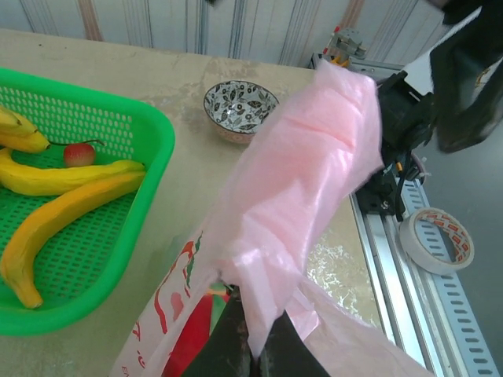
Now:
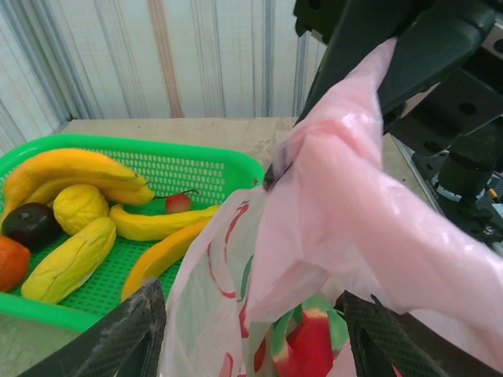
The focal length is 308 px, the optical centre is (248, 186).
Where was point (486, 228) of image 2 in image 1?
[384, 202]
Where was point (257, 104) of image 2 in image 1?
[189, 35]
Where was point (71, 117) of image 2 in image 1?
out of view
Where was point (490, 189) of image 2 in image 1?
[397, 163]
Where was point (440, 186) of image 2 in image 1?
hidden
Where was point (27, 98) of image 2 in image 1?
out of view
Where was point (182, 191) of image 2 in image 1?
[85, 140]
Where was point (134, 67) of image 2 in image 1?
out of view
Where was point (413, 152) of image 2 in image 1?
hidden
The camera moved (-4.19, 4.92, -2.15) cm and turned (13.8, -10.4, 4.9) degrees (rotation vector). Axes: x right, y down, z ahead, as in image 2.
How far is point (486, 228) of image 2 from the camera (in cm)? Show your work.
Same point in image 1: (384, 202)
Lens distortion: small
Without the rotation = (384, 202) rotated by (-13.8, 10.4, -4.9) degrees = (470, 269)
Shift in y = 269 - 228 = 41 px
Pixels from centre = 269 - 186 = 83 px
Depth = (focal length * move down - pixels from centre * move ahead) / shift = (308 * 4.92 - 83 * (-2.15)) / 41 = (1515.36 - (-178.45)) / 41 = 1693.81 / 41 = 41.3 cm
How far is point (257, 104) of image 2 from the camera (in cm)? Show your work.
Same point in image 1: (189, 35)
Lens distortion: small
Without the rotation = (189, 35) rotated by (-13.8, 10.4, -4.9) degrees = (240, 123)
Shift in y = 123 - 104 = 19 px
Pixels from centre = 123 - 186 = -63 px
Depth = (focal length * move down - pixels from centre * move ahead) / shift = (308 * 4.92 - (-63) * (-2.15)) / 19 = (1515.36 - 135.45) / 19 = 1379.91 / 19 = 72.6 cm
